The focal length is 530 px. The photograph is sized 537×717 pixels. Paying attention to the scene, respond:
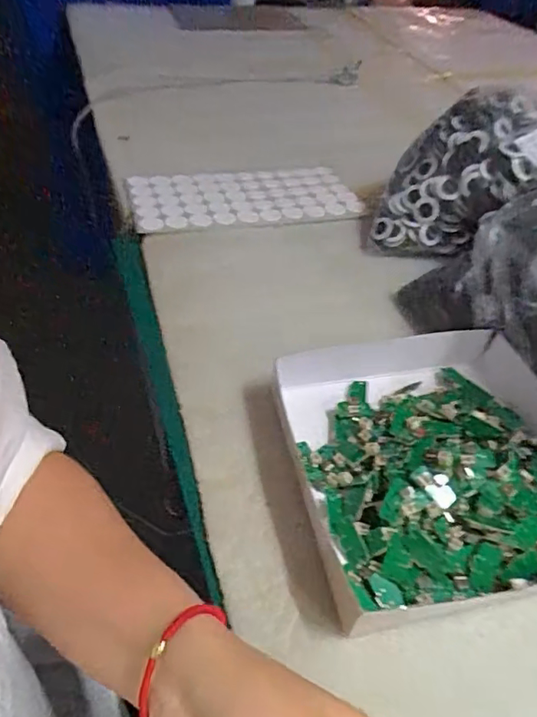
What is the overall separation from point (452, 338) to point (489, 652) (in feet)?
0.799

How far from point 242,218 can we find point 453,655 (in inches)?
19.15

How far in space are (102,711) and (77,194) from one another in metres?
0.510

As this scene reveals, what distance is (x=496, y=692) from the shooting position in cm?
31.4

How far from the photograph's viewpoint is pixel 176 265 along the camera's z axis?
57.1 centimetres

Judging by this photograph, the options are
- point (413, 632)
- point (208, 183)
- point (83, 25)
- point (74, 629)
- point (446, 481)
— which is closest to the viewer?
point (74, 629)

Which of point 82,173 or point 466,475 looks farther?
point 82,173

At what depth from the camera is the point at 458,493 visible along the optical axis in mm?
363

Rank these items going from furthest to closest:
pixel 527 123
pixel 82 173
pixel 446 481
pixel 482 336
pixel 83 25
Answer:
pixel 83 25
pixel 82 173
pixel 527 123
pixel 482 336
pixel 446 481

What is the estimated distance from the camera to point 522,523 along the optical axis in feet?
1.167

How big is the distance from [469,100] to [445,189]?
0.103 metres

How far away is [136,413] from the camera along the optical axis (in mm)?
437

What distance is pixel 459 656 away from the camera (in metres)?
0.324

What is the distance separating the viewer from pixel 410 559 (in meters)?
0.345

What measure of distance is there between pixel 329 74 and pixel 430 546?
3.205ft

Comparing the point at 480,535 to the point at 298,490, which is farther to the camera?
the point at 298,490

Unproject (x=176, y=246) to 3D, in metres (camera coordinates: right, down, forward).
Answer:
(-0.101, -0.123, 0.583)

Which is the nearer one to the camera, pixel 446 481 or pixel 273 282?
pixel 446 481

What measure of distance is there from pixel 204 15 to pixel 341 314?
2.895 ft

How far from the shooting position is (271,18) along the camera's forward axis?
129.9cm

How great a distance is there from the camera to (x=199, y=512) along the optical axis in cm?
39.0

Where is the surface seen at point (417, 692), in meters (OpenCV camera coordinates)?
(0.088, 0.197, 0.313)

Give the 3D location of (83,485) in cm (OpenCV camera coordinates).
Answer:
(-12.6, 8.6, 36.2)
